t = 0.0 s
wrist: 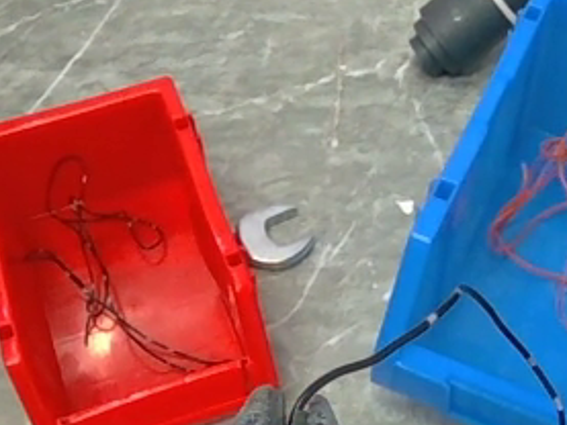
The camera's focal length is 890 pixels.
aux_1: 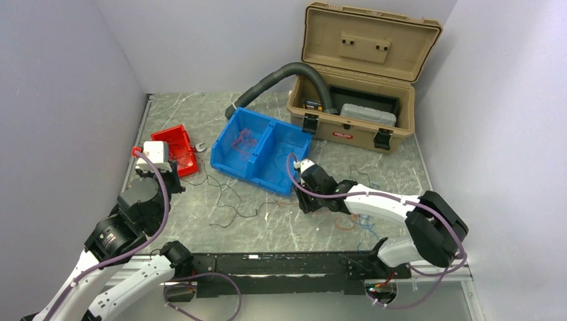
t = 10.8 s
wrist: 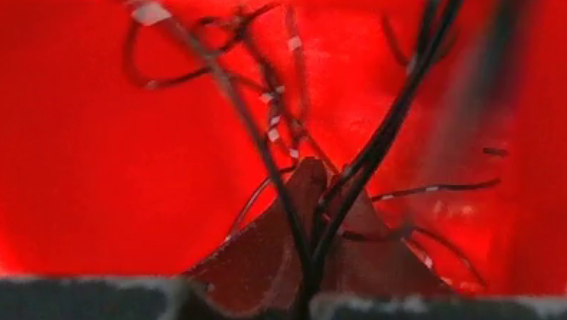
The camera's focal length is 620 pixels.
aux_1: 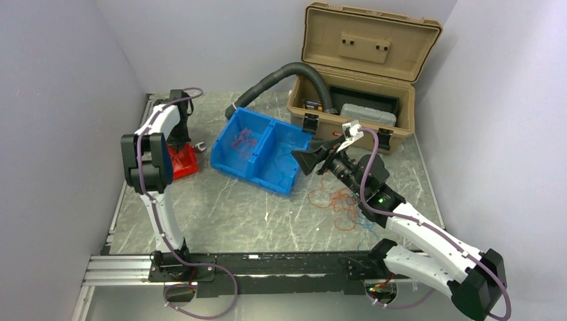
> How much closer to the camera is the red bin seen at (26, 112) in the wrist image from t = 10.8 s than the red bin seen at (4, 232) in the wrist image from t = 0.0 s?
0.337 m
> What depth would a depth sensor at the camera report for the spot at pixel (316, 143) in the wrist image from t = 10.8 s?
roughly 0.184 m
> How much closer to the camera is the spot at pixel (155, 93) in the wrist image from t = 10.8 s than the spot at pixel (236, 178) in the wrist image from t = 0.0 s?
0.399 m
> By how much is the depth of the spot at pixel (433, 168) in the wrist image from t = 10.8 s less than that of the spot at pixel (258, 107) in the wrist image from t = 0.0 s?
0.439 m
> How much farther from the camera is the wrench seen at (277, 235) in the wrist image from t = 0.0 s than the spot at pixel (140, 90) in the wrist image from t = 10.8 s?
0.375 m
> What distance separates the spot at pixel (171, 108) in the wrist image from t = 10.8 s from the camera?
roughly 0.179 m
